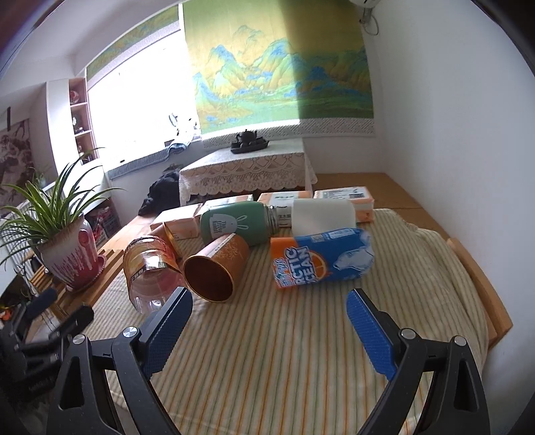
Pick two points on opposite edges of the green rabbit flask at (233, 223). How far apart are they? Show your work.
Actual span ≈ 12.3 cm
Endpoints: (200, 223), (277, 223)
Span in the image = 277 - 200 = 77 px
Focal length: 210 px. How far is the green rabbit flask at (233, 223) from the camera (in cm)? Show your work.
Distance from the camera = focal length * actual span / span in the image = 210 * 12.3 / 77 = 33.5 cm
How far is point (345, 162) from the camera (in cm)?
158.7
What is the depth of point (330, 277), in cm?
23.6
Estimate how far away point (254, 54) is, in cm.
117.6
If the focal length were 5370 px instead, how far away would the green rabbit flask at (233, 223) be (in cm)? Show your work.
Distance from the camera = focal length * actual span / span in the image = 5370 * 12.3 / 77 = 857.8 cm
